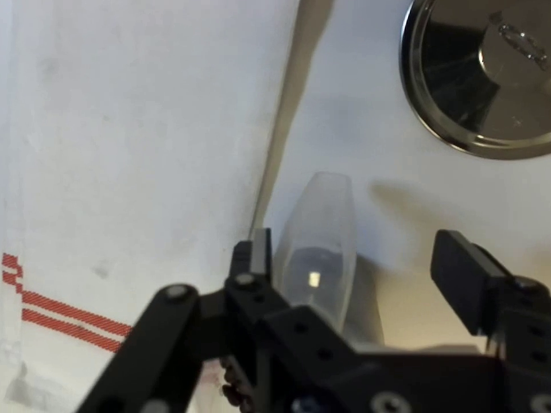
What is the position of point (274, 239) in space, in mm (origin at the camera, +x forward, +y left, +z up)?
(232, 1, -18)

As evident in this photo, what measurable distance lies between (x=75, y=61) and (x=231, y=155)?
9.3 centimetres

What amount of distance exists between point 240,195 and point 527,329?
15.5 centimetres

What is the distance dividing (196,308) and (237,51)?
132 millimetres

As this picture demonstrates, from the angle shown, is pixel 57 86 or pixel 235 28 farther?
pixel 57 86

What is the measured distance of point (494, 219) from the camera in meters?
0.207

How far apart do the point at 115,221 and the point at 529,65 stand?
0.731ft

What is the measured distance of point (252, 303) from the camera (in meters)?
0.108

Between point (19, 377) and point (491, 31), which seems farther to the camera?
point (19, 377)

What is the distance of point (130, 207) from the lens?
0.241 m

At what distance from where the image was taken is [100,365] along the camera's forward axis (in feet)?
0.957

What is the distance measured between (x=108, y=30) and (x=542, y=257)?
0.242 m

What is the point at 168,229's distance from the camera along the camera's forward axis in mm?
241

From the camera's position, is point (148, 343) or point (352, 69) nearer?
point (148, 343)

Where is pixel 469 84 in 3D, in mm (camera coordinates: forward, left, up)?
(184, -84, 53)

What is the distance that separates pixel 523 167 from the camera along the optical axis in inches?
7.71

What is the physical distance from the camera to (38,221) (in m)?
0.261

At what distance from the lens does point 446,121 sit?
192 millimetres

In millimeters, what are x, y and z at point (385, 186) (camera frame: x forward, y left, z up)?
(211, -55, 10)

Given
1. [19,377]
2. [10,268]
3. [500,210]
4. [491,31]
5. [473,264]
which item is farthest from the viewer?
[19,377]

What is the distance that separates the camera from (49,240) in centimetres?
26.4

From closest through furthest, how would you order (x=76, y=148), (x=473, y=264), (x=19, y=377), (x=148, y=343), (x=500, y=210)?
(x=148, y=343) < (x=473, y=264) < (x=500, y=210) < (x=76, y=148) < (x=19, y=377)

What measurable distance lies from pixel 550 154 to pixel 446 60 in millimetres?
65
